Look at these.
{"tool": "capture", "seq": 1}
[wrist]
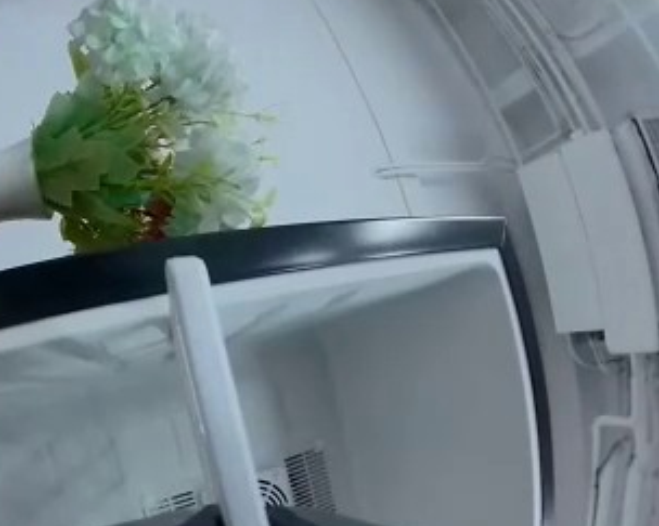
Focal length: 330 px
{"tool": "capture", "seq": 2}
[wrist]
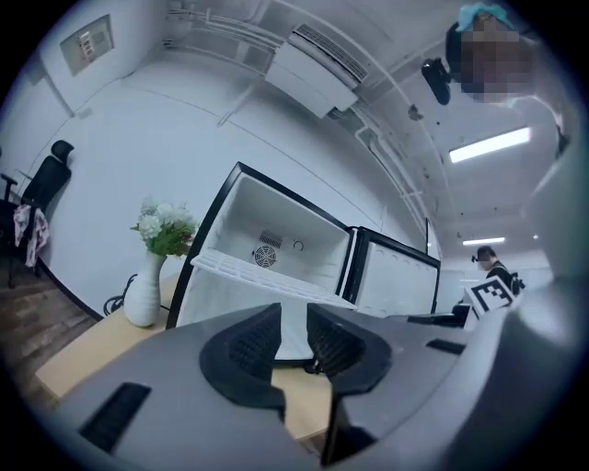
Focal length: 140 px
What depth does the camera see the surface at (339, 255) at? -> approximately 16.7 in
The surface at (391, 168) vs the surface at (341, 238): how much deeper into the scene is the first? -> approximately 47.8 in
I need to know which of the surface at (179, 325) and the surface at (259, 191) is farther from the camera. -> the surface at (259, 191)
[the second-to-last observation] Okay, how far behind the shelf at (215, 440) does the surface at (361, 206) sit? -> approximately 48.6 in
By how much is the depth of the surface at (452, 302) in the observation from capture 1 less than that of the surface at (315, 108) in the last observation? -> 42.9 in
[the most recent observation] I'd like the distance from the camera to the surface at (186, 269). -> approximately 9.1 in
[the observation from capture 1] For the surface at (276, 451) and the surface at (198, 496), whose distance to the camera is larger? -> the surface at (276, 451)
